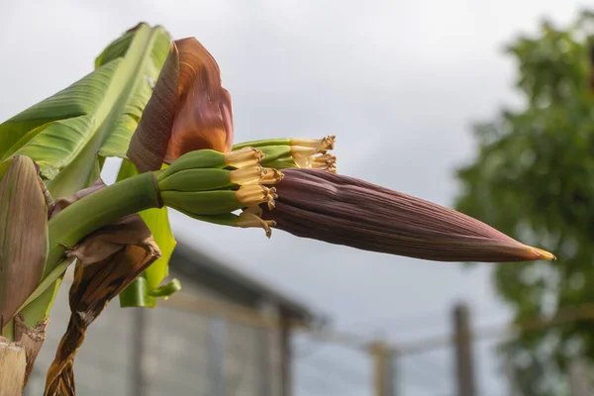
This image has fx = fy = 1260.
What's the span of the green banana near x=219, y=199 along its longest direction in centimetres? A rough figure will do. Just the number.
10
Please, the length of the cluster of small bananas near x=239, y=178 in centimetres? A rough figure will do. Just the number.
16
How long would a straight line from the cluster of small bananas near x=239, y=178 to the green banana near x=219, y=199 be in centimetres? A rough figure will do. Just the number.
3
